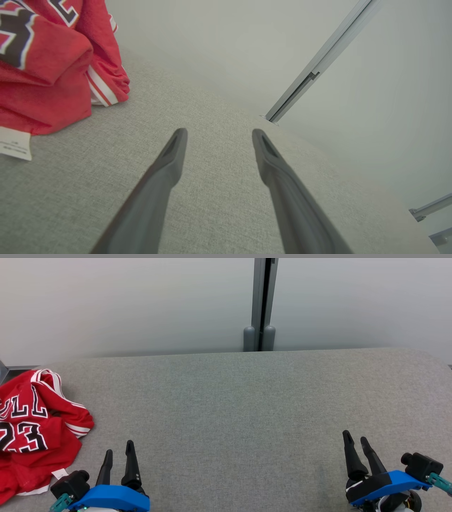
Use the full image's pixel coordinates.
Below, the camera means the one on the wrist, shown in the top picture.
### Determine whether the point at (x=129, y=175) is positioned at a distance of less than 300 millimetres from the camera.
Yes

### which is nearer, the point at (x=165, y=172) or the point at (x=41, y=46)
The point at (x=165, y=172)

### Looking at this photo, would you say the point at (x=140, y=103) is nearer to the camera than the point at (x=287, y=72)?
Yes

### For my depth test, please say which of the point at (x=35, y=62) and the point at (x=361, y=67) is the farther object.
The point at (x=361, y=67)

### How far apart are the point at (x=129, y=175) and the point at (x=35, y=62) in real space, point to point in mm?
124 millimetres

